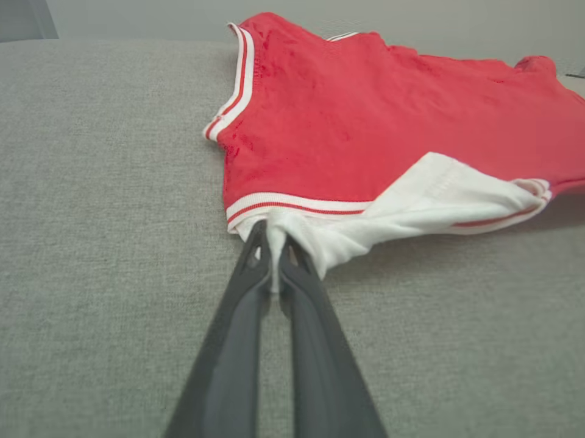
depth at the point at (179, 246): 15.5 cm.
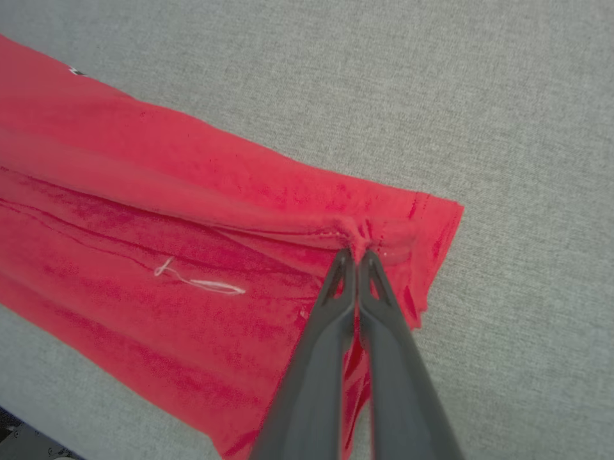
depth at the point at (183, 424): 16.2 cm.
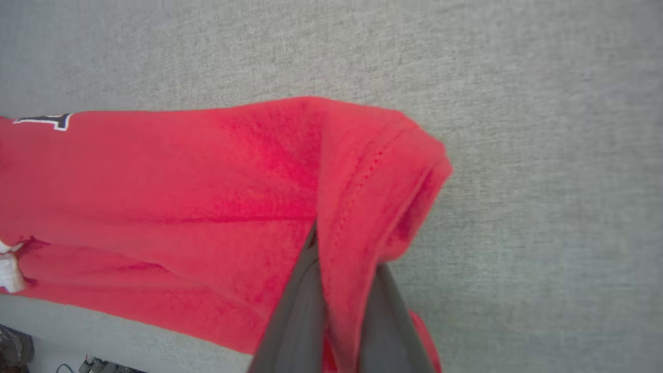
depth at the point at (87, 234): 15.8 cm.
